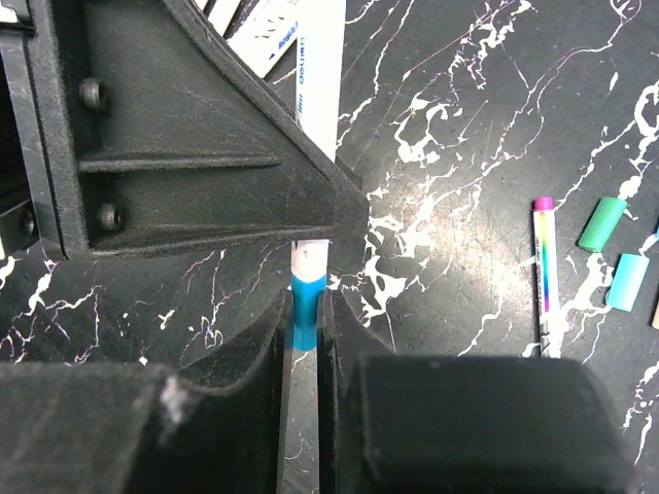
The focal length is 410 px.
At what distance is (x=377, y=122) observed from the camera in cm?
25.0

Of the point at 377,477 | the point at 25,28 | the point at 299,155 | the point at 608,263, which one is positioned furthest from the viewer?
the point at 608,263

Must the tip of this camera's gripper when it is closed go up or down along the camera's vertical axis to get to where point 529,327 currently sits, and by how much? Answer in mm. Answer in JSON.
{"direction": "down", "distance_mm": 28}

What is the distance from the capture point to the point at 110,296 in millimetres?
282

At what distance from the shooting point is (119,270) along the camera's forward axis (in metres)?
0.28

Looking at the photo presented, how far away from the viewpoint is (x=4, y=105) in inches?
3.78

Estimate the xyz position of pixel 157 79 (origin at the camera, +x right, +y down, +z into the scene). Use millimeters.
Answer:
(-43, -42, 99)

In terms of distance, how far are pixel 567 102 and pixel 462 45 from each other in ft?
0.23

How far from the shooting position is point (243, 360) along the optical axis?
81mm

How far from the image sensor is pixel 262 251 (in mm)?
262

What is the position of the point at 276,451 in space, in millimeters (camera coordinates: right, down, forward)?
(-10, 39, 78)

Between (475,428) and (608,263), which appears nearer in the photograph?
(475,428)

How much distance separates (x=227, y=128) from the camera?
108mm

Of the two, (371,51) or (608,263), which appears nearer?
(608,263)

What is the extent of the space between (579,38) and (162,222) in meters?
0.25

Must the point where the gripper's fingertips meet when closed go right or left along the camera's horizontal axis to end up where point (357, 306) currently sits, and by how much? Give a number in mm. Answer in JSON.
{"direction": "right", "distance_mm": 25}

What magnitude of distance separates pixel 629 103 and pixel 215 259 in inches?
10.34

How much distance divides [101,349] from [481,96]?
301mm

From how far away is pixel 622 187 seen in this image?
0.737 ft

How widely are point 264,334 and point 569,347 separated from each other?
0.670ft

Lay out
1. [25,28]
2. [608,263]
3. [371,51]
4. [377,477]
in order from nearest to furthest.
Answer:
[377,477], [25,28], [608,263], [371,51]

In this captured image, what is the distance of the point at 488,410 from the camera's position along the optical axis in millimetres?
32

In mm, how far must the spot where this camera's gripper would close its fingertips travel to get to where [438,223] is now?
122

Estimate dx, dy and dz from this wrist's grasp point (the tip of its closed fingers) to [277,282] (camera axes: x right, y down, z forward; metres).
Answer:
(-0.026, 0.004, 0.111)

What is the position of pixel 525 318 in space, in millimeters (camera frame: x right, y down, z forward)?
(113, 39, 232)

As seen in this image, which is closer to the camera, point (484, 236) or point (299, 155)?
point (299, 155)

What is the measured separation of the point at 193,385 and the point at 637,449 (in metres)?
0.28
